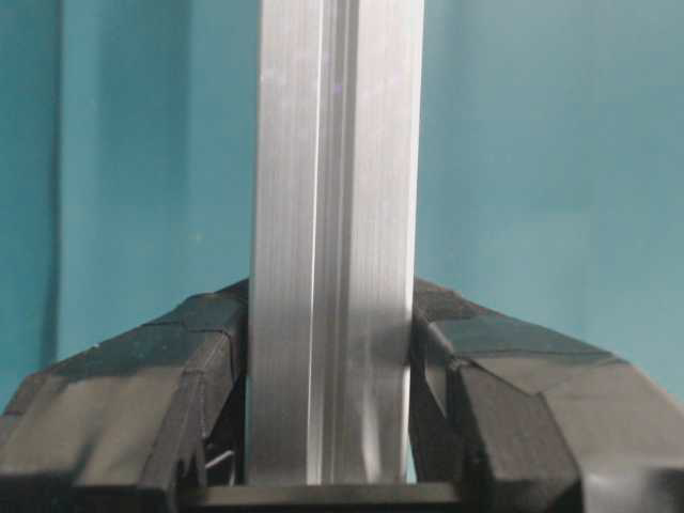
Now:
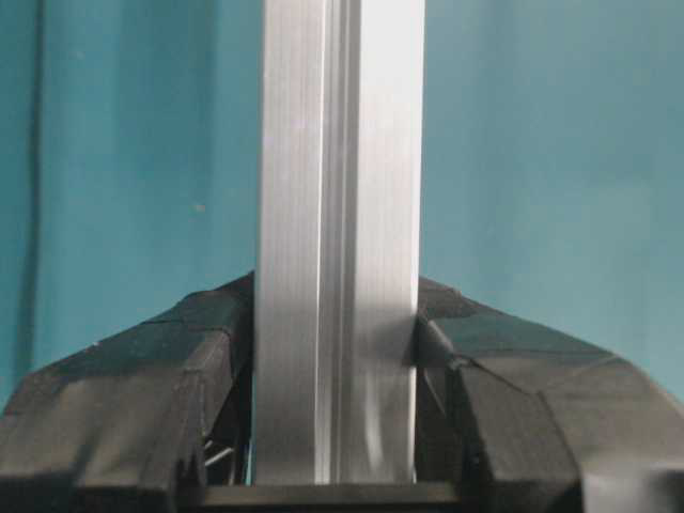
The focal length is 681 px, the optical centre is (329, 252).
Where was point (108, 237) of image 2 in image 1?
[131, 280]
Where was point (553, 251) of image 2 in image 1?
[506, 289]
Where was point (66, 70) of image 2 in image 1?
[98, 141]
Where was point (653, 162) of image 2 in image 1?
[588, 214]
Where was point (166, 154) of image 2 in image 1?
[180, 210]
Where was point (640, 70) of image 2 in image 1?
[574, 137]
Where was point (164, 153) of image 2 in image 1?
[179, 209]
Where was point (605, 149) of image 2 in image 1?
[547, 203]
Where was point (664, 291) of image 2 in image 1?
[601, 321]
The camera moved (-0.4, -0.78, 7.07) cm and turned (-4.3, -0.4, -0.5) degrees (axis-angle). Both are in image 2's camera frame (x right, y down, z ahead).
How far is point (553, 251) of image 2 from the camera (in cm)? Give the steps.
Same point in image 1: (506, 289)
Lens distortion: small
With the camera's turn undone = (506, 289) rotated by (4.3, 0.4, 0.5) degrees = (511, 239)
Shift in x = 511 − 553 = -42 px
Pixels from centre = 511 − 329 = 182 px
Depth = (focal length × move right − pixels from centre × move ahead) / shift = (681 × (-0.4) − 182 × 7.07) / (-42) = (-272.4 − 1286.74) / (-42) = -1559.14 / (-42) = 37.1 cm
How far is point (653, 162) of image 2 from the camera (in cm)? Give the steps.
Same point in image 1: (588, 214)
Lens distortion: small
With the camera's turn undone = (588, 214) rotated by (4.3, 0.4, 0.5) degrees = (596, 165)
Shift in x = 596 − 653 = -57 px
Pixels from centre = 596 − 329 = 267 px
Depth = (focal length × move right − pixels from centre × move ahead) / shift = (681 × (-0.4) − 267 × 7.07) / (-57) = (-272.4 − 1887.69) / (-57) = -2160.09 / (-57) = 37.9 cm
